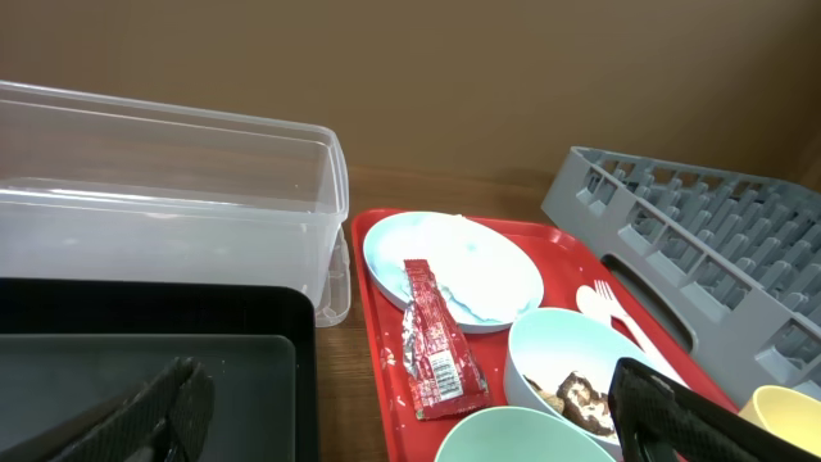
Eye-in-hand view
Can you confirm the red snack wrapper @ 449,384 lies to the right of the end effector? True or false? true
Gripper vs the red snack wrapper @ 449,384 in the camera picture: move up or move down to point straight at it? down
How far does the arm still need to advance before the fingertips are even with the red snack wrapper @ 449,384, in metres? about 0.146m
